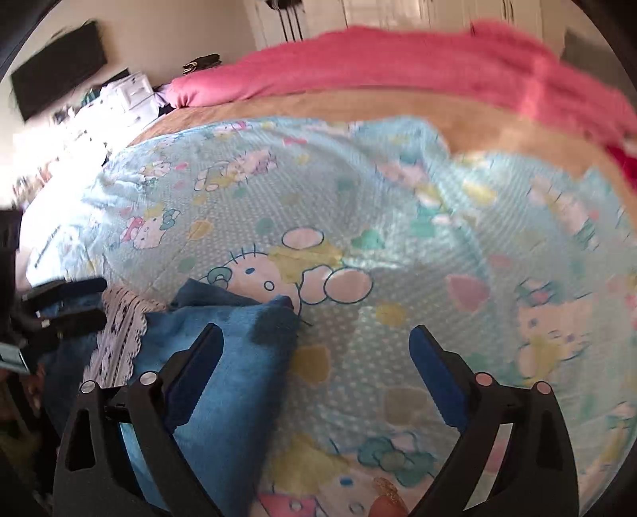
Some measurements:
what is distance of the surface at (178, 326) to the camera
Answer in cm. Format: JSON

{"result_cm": 14.4}

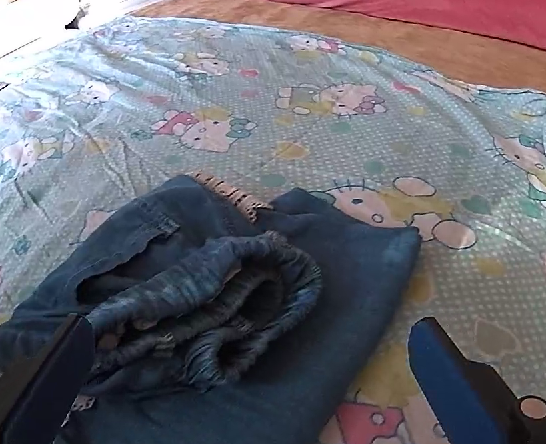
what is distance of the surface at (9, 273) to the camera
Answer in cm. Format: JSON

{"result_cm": 29.3}

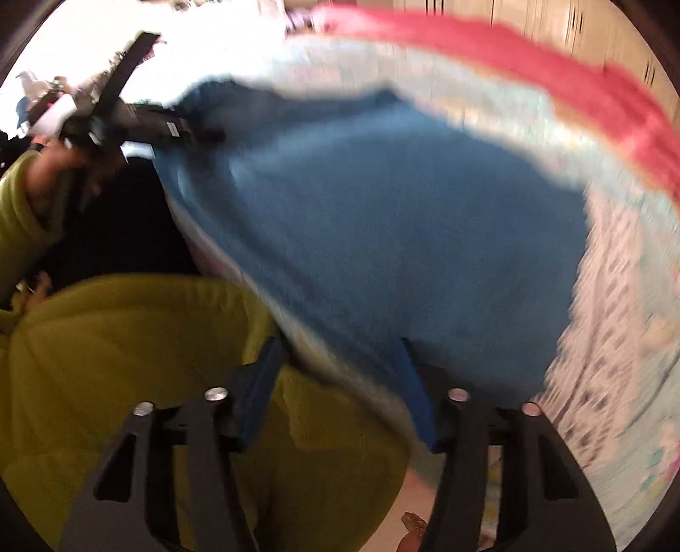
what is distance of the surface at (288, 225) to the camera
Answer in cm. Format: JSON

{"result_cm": 15.8}

